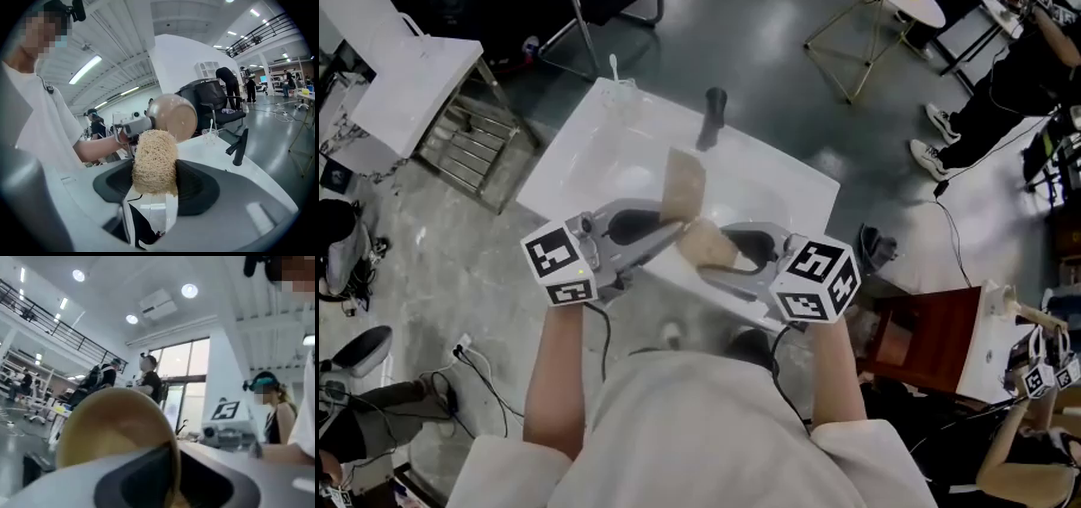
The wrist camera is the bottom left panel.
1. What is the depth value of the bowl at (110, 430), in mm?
138 mm
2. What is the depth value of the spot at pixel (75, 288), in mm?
4770 mm
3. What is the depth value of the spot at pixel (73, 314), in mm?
5406 mm
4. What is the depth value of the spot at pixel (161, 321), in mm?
5937 mm
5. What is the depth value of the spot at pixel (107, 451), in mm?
137 mm
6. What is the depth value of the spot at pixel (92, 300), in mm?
5430 mm
